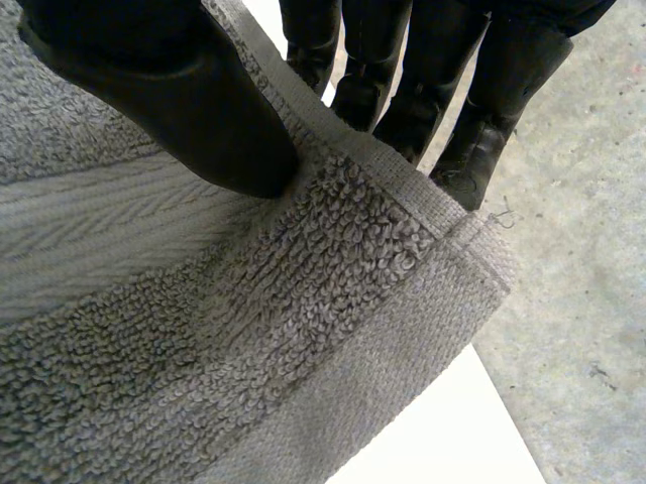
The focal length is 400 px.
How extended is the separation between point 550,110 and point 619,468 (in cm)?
38.9

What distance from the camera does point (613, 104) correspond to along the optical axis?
41.8cm

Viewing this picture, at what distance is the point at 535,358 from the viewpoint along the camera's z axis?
45.0 centimetres

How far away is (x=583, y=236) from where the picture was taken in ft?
1.41

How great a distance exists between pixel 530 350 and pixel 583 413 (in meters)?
0.08

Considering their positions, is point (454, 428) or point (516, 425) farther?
point (516, 425)

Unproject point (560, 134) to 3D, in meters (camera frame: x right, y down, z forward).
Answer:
(0.272, -0.117, 0.444)

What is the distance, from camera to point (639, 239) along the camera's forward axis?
404mm

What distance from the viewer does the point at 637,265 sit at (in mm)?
403

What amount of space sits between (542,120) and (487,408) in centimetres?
32.9

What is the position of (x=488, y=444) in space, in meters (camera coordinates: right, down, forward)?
(0.159, 0.195, 0.373)

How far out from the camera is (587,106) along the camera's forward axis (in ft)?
1.41

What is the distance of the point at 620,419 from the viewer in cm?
40.8

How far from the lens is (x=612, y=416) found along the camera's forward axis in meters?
0.41

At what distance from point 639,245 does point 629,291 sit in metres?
0.05

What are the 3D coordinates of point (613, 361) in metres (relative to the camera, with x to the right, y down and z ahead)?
(0.307, 0.129, 0.412)

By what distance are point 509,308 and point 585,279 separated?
3.33 inches

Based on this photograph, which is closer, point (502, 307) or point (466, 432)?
point (466, 432)

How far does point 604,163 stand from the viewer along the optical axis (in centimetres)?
42.1

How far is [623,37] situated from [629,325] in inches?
11.88
